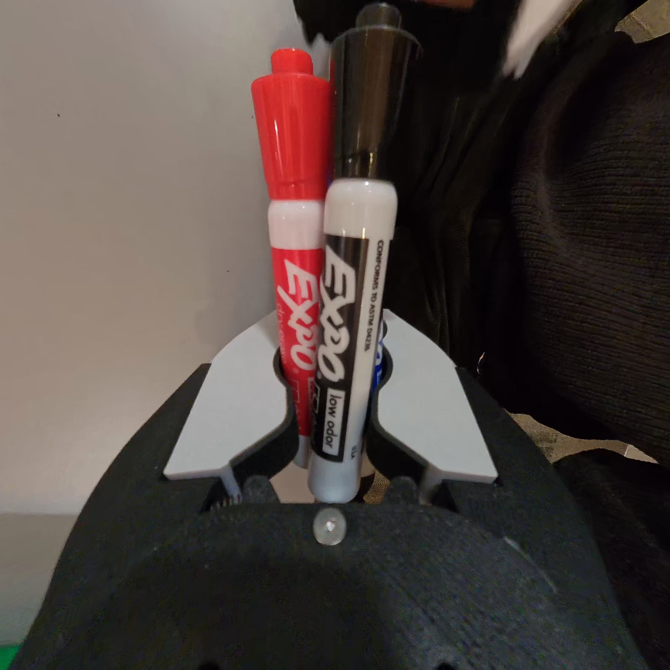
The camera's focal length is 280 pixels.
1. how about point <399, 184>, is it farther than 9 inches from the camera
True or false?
true
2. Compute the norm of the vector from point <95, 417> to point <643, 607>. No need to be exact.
~14 inches
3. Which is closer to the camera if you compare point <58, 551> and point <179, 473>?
point <179, 473>
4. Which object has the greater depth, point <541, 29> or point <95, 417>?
point <95, 417>
